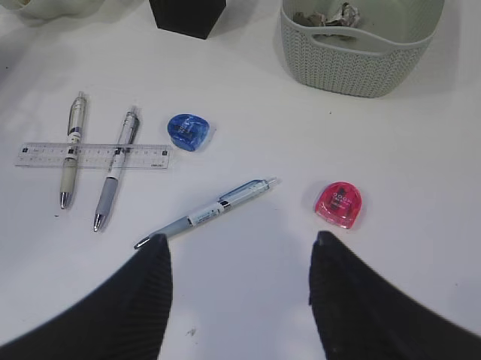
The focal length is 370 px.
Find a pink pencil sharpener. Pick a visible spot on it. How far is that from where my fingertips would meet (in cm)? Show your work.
Where the fingertips would meet: at (238, 243), depth ≈ 12.1 cm
Pink pencil sharpener: at (340, 205), depth ≈ 33.8 cm
Ahead = object depth - fingertip depth = 33.8 - 12.1 = 21.7 cm
Right of the fingertips ≈ 9.1 cm
Down from the fingertips ≈ 1.0 cm
Total distance = √(ahead² + right² + down²) = √(21.7² + 9.1² + 1.0²) = 23.6 cm
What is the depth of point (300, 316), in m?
0.31
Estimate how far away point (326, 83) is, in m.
0.41
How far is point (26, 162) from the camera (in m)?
0.40
